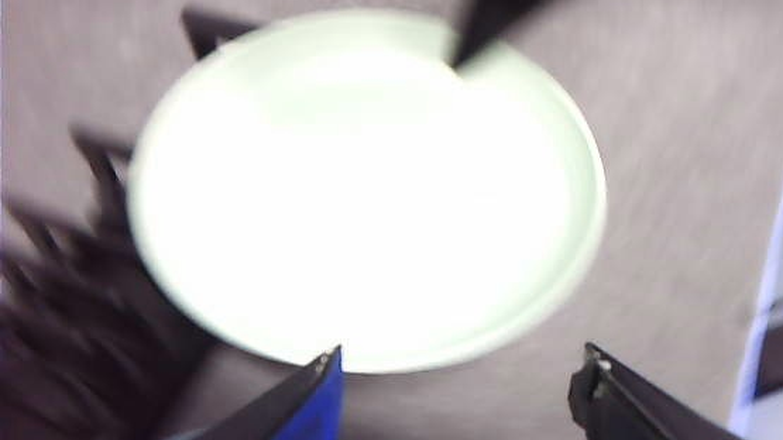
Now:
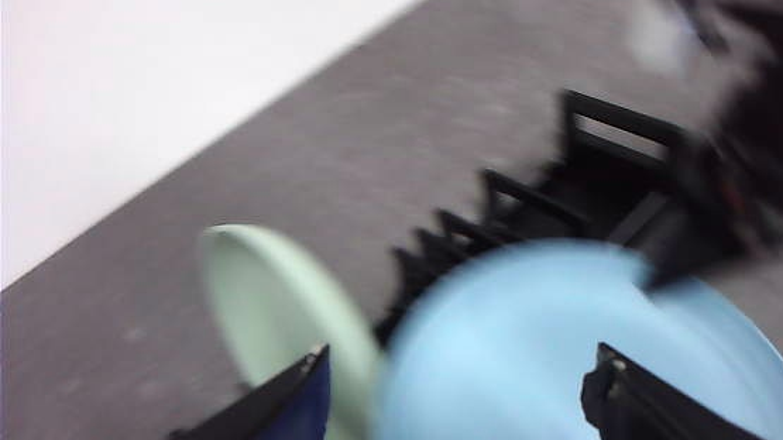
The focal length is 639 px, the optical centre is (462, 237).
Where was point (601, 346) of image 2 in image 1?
on the gripper
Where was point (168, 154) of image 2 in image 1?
out of view
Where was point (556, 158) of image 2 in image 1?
hidden
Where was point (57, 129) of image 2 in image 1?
out of view
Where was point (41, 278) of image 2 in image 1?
out of view
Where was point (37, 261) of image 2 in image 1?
out of view
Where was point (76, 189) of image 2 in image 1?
out of view
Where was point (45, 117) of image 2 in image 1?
out of view
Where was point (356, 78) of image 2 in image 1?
out of view
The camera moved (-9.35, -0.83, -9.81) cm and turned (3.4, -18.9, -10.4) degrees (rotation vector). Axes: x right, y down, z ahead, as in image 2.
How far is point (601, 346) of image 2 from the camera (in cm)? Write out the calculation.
Match in image 1: it moves with the camera, so can't triangulate
Estimated depth ≈ 14.1 cm
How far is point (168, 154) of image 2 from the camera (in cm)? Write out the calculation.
Match in image 1: out of view, so can't triangulate
Estimated depth ≈ 75.6 cm
